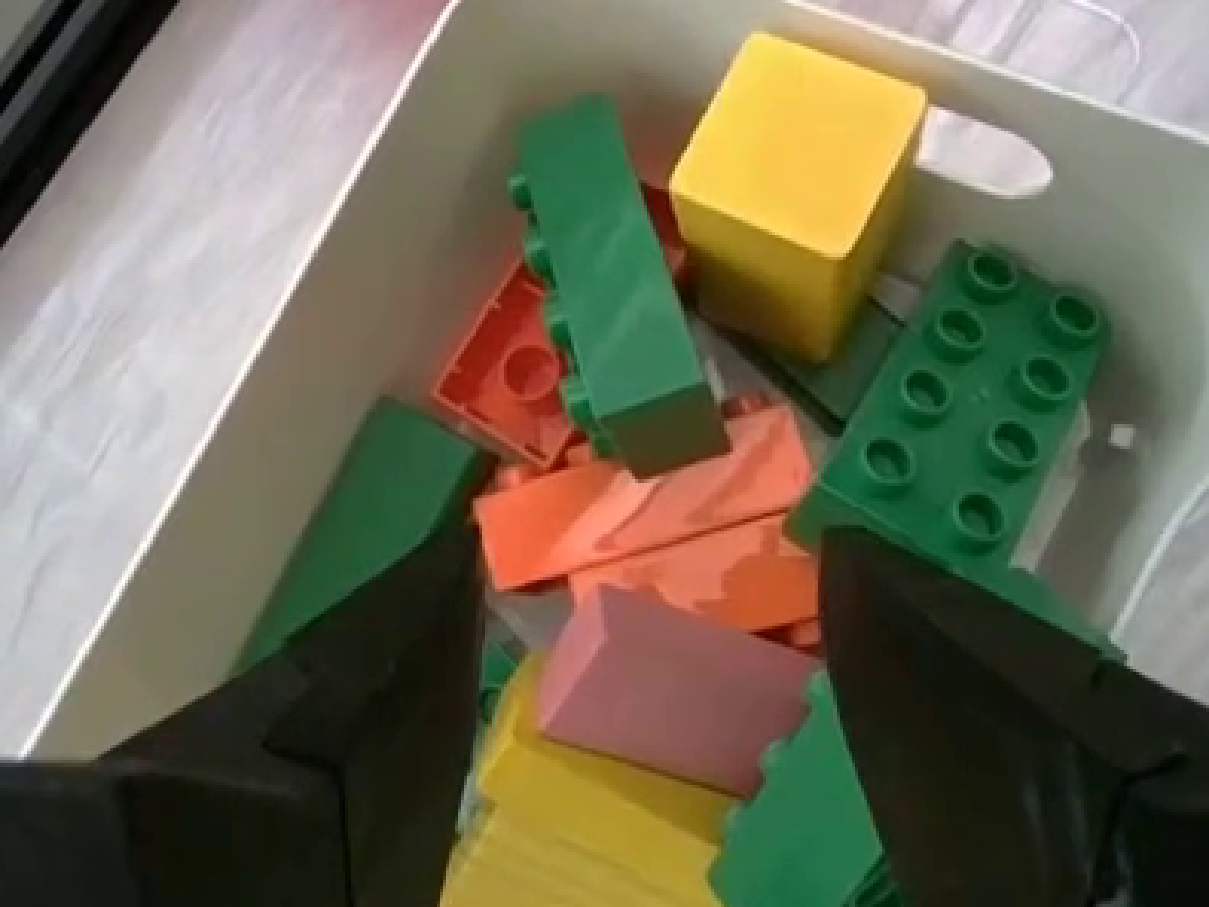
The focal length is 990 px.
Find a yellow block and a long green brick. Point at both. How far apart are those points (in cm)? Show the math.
Yellow block: pixel (792, 169), depth ≈ 14.9 cm
Long green brick: pixel (636, 392), depth ≈ 16.0 cm
Gap in the image plane ≈ 4.0 cm
Depth gap = 16.0 - 14.9 = 1.1 cm
Straight-line distance = sqrt(gap in the image plane^2 + depth gap^2) = sqrt(4.0^2 + 1.1^2) = 4.1 cm
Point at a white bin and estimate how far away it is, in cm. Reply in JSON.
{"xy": [1167, 224], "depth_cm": 14.7}
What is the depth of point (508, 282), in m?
0.213
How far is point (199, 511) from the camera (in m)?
0.167
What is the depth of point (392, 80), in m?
0.265
